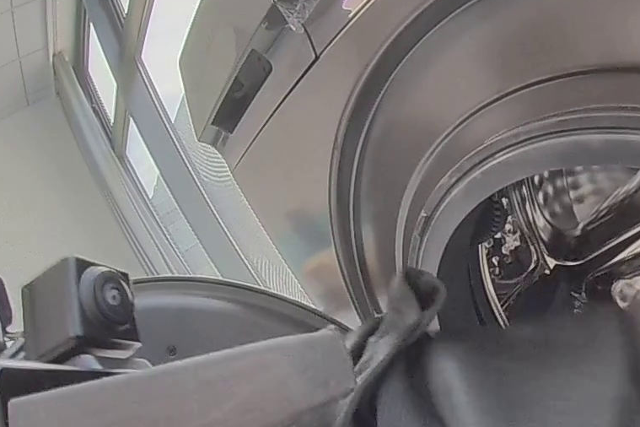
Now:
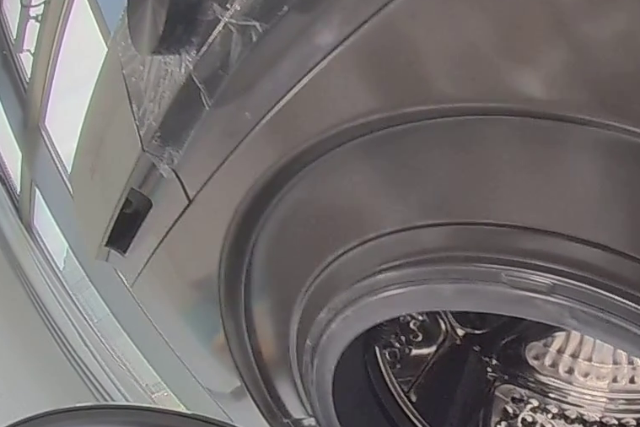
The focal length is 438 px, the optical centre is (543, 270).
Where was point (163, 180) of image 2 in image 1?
[289, 35]
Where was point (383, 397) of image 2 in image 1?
[481, 306]
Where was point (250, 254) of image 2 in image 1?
[372, 115]
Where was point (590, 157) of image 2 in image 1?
out of view
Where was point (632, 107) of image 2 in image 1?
out of view
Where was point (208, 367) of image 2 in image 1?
[304, 254]
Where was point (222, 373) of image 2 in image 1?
[318, 259]
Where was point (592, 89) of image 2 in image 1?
out of view
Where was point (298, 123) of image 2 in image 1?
out of view
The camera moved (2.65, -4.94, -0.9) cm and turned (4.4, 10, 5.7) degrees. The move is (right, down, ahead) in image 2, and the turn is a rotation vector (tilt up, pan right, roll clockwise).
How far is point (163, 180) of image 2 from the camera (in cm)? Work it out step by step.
Same point in image 1: (289, 35)
Lens distortion: too large to triangulate
Estimated depth ≈ 20.5 cm
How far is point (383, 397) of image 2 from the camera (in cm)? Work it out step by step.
Same point in image 1: (481, 306)
Lens distortion: too large to triangulate
Estimated depth ≈ 36.2 cm
